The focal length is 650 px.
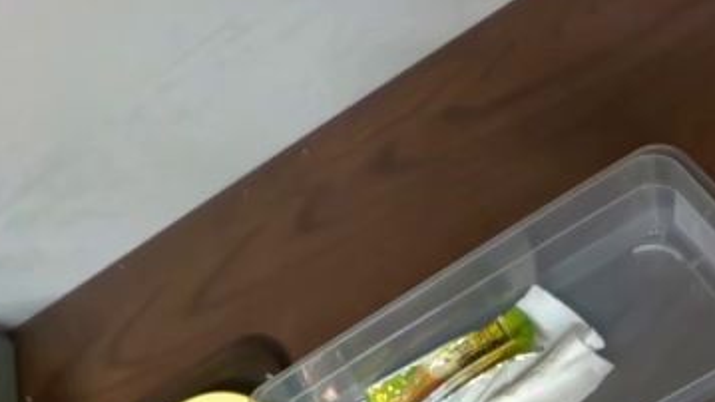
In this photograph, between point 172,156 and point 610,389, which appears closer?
point 610,389

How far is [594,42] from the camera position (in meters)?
0.548

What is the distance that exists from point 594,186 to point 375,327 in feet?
0.564

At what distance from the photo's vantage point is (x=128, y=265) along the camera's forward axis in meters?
0.677

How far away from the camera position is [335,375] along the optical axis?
0.466 m

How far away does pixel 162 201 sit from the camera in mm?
646

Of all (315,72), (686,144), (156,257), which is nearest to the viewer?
(686,144)

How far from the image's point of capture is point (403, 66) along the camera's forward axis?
2.045ft

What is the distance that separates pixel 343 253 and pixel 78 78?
26.0cm

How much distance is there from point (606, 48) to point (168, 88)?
36.6 centimetres

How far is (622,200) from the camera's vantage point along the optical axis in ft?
1.327

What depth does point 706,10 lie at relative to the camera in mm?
517

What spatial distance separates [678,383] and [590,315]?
69mm

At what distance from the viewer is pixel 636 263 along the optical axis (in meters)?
0.445

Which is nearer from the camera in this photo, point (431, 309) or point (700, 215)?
point (700, 215)

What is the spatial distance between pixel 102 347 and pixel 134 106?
0.254 m

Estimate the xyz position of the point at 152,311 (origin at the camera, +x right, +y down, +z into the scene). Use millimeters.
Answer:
(-204, 110, 634)

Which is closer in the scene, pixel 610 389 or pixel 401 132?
pixel 610 389

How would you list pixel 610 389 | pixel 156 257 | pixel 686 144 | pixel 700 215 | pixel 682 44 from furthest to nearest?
1. pixel 156 257
2. pixel 682 44
3. pixel 686 144
4. pixel 610 389
5. pixel 700 215

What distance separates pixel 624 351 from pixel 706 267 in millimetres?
75

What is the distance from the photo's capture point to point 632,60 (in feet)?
1.722

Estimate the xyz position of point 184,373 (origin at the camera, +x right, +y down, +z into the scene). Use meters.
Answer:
(-0.159, 0.159, 0.583)

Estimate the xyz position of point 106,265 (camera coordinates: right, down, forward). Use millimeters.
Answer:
(-271, 70, 689)
